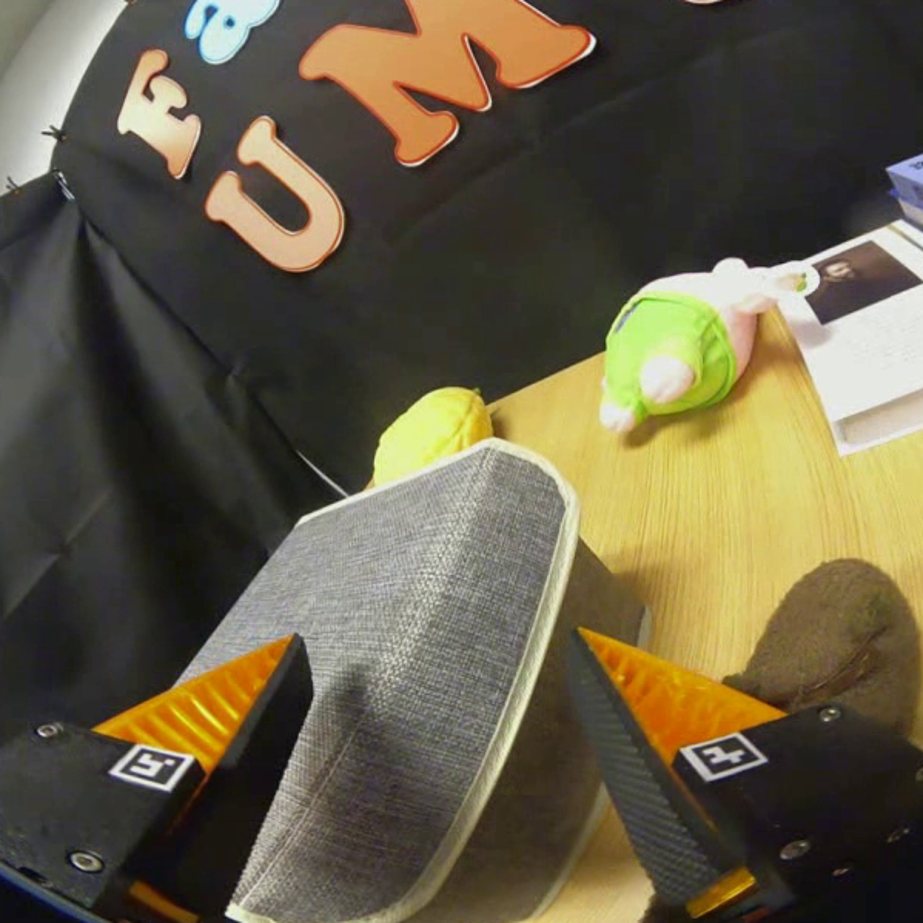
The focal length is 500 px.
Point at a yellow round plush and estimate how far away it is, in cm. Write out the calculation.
Location: (446, 422)
Opposite edges: (376, 452), (485, 403)
Apparent size = √((485 − 376)² + (452 − 403)²) = 120 px
True size ≈ 14.8 cm
Distance from the camera = focal length × true size ÷ apparent size = 500 × 14.8 ÷ 120 = 61.7 cm
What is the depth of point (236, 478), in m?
1.046
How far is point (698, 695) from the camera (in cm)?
9.2
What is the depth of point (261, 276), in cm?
90.5
